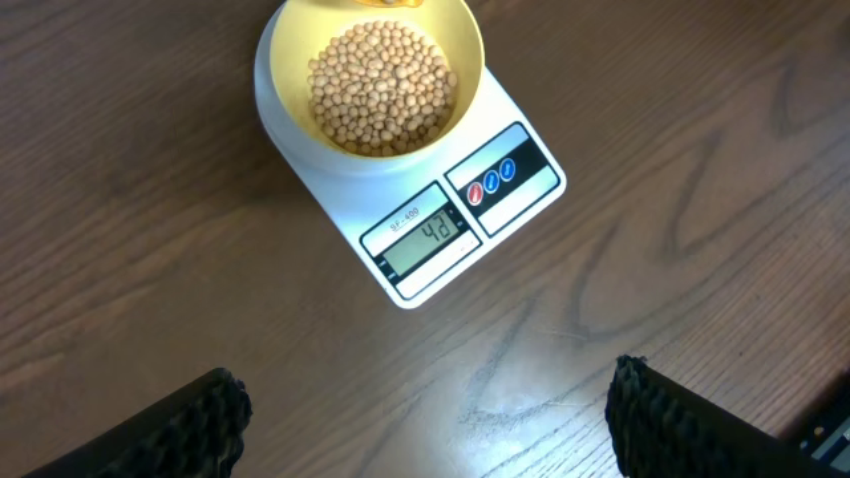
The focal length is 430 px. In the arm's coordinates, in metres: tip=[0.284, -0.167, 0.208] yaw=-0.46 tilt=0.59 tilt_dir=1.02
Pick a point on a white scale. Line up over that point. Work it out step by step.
White scale: pixel (423, 214)
Going straight down, the gripper lands at: (409, 326)
Gap right in the picture ≈ 0.008 m
Gap up in the picture ≈ 0.076 m
Picture right, in the arm's axes = (cos(yaw), sin(yaw)) = (cos(-0.46), sin(-0.46)) = (0.896, -0.444)
Picture up, in the arm's axes = (-sin(yaw), cos(yaw)) = (0.444, 0.896)
Move = gap right * picture right + gap up * picture up = 0.008 * (0.896, -0.444) + 0.076 * (0.444, 0.896) = (0.041, 0.065) m
New position = tip + move = (0.284, -0.167) + (0.041, 0.065) = (0.325, -0.102) m
Length of the move = sqrt(0.041^2 + 0.065^2) = 0.077 m
Lined up to begin with (within 0.02 m)? 0.077 >= 0.02, so no
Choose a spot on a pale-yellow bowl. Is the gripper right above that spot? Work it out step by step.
Pale-yellow bowl: pixel (314, 20)
Going straight down, the gripper lands at: (409, 326)
Gap right in the picture ≈ -0.061 m
Gap up in the picture ≈ 0.185 m
Picture right, in the arm's axes = (cos(yaw), sin(yaw)) = (cos(-0.46), sin(-0.46)) = (0.896, -0.444)
Picture up, in the arm's axes = (-sin(yaw), cos(yaw)) = (0.444, 0.896)
Move = gap right * picture right + gap up * picture up = -0.061 * (0.896, -0.444) + 0.185 * (0.444, 0.896) = (0.027, 0.193) m
New position = tip + move = (0.284, -0.167) + (0.027, 0.193) = (0.311, 0.026) m
Length of the move = sqrt(0.027^2 + 0.193^2) = 0.195 m
Lined up (within 0.02 m)? 0.195 >= 0.02, so no
